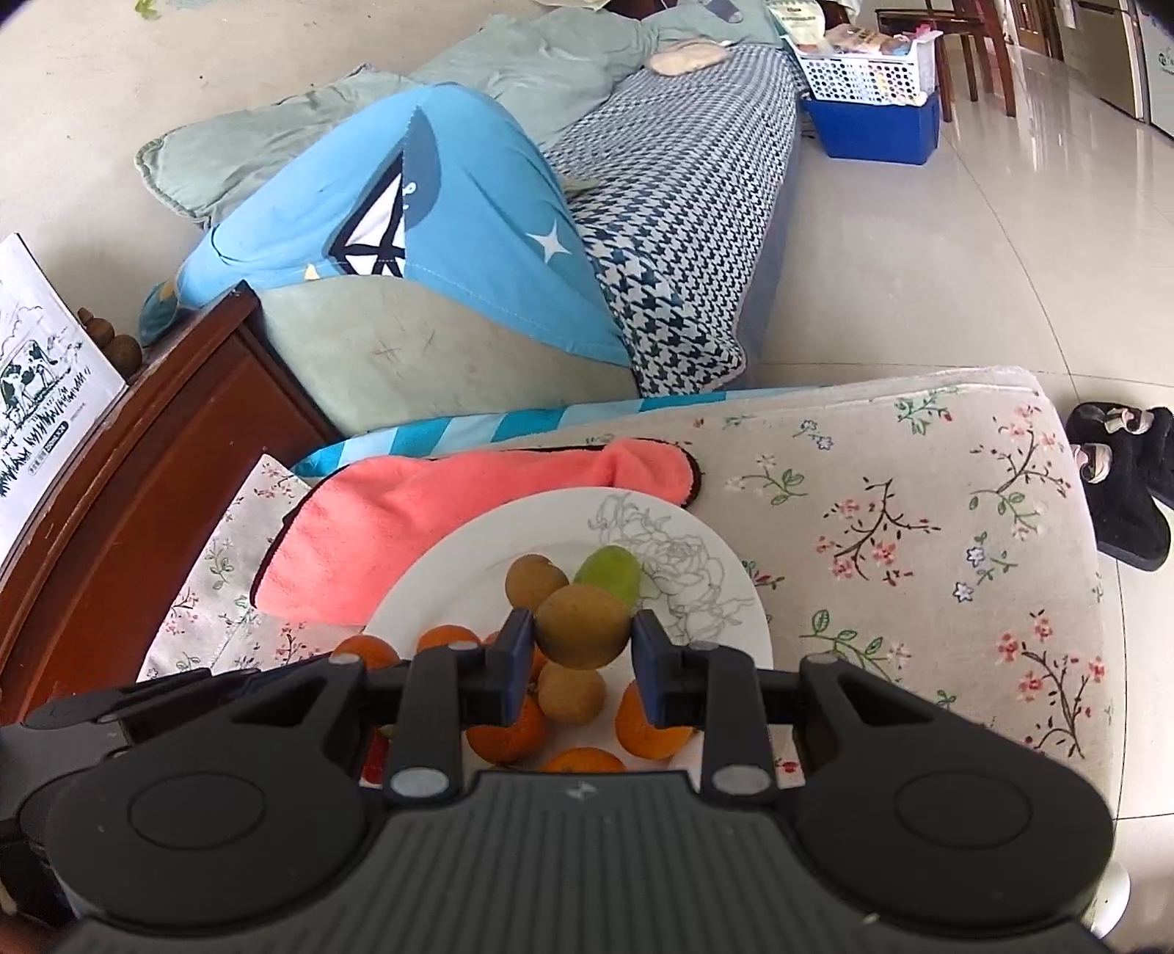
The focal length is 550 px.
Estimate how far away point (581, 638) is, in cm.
12.9
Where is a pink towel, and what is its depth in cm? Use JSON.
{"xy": [373, 518], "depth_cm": 32.3}
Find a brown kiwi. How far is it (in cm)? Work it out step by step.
Location: (580, 624)
Edges: (582, 583), (582, 668)
Span in the image = 668 - 583 = 85 px
Real span ≈ 2.2 cm
Distance = focal length · real span / span in the image = 550 · 2.2 / 85 = 14.2 cm
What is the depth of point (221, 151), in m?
0.540
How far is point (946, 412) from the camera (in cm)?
23.6
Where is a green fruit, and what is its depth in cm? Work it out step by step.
Location: (609, 568)
Edges: (587, 559), (640, 585)
Span in the image = √((640 - 587)² + (585 - 559)²) = 59 px
Real span ≈ 2.5 cm
Distance = focal length · real span / span in the image = 550 · 2.5 / 59 = 23.3 cm
